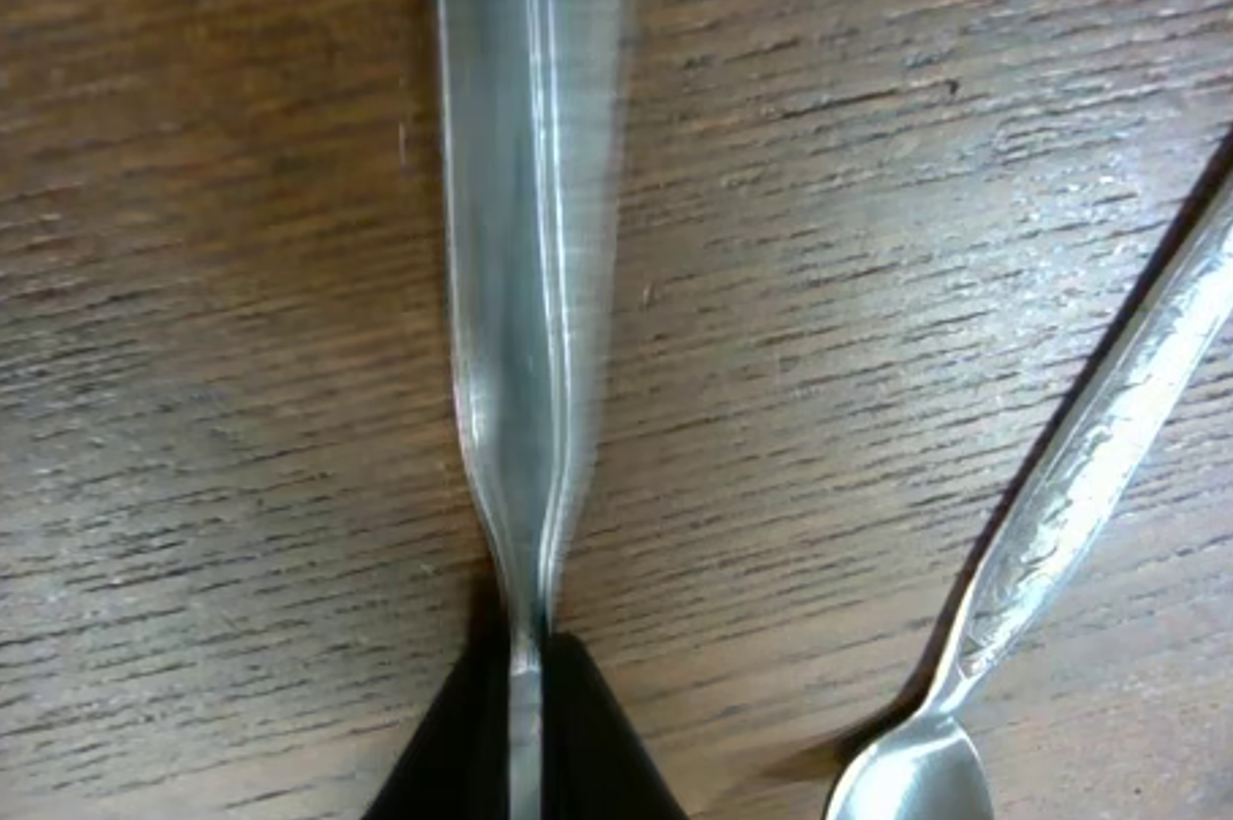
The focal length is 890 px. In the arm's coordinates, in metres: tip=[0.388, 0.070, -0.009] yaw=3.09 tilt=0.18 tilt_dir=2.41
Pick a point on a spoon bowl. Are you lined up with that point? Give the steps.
Spoon bowl: at (905, 805)
Going straight down, the gripper lands at: (525, 680)
Offset right in the picture ≈ 0.053 m
Offset up in the picture ≈ -0.035 m
Picture right, in the arm's axes = (cos(yaw), sin(yaw)) = (cos(3.09), sin(3.09)) = (-0.999, 0.052)
Picture up, in the arm's axes = (-sin(yaw), cos(yaw)) = (-0.052, -0.999)
Move = offset right × picture right + offset up × picture up = 0.053 × (-0.999, 0.052) + (-0.035) × (-0.052, -0.999) = (-0.051, 0.038) m
Target = tip + move = (0.388, 0.070) + (-0.051, 0.038) = (0.337, 0.108) m
Distance to move = √((-0.051)² + 0.038²) = 0.064 m
Lined up (within 0.02 m)? 0.064 ≥ 0.02, so no
